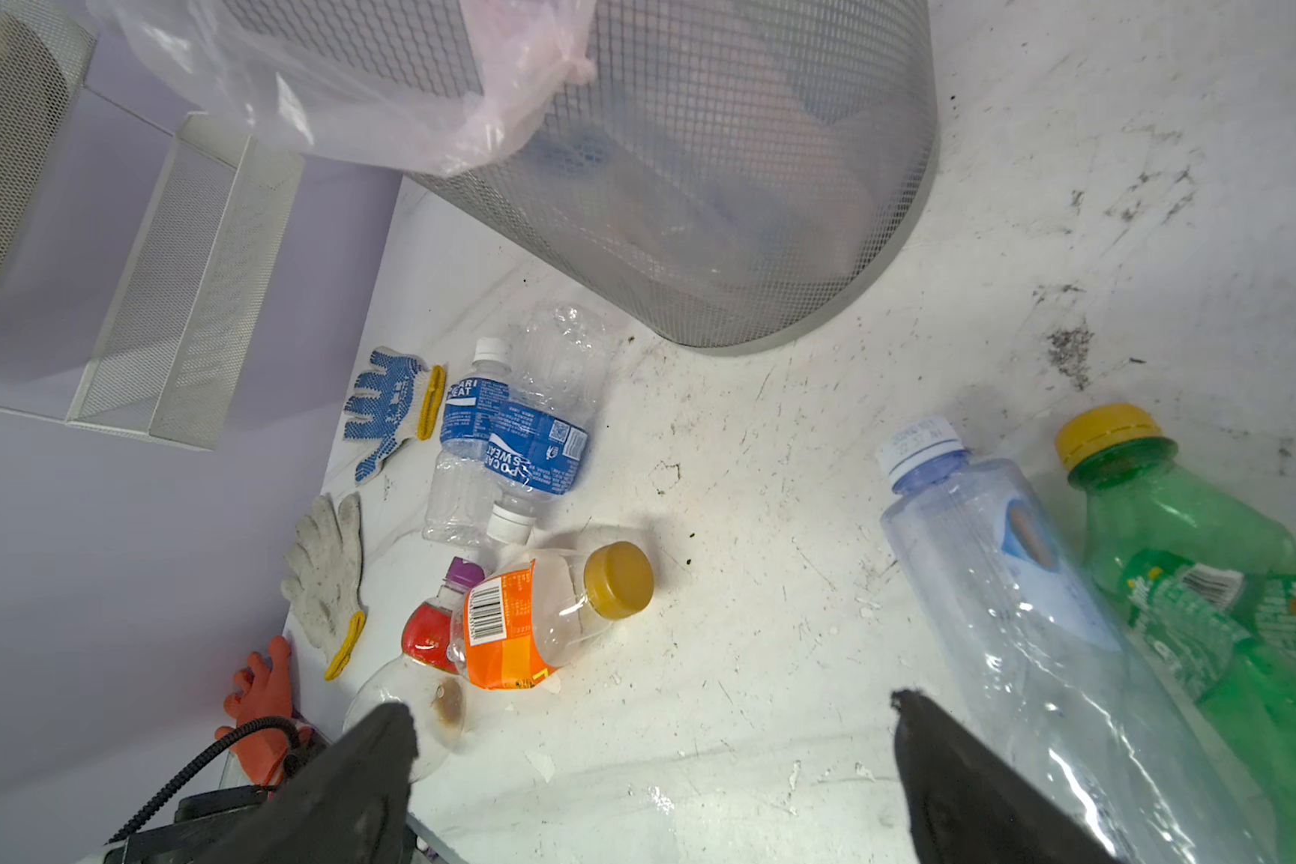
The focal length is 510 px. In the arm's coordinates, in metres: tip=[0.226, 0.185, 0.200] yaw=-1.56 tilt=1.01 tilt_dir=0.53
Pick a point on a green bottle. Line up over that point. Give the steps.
Green bottle: at (1212, 585)
Going straight down, the gripper lands at: (894, 669)
Offset right in the image ≈ 0.103 m
Offset up in the image ≈ 0.027 m
Image right, in the arm's axes = (cos(yaw), sin(yaw)) = (cos(-1.56), sin(-1.56)) = (0.011, -1.000)
Image up, in the arm's axes = (-sin(yaw), cos(yaw)) = (1.000, 0.011)
Move = offset right × image right + offset up × image up = 0.103 × (0.011, -1.000) + 0.027 × (1.000, 0.011) = (0.028, -0.103) m
Target = tip + move = (0.226, 0.185) + (0.028, -0.103) = (0.254, 0.082) m
Length of the move = √(0.028² + (-0.103)²) = 0.107 m
Already lined up (within 0.02 m)? 0.107 ≥ 0.02, so no
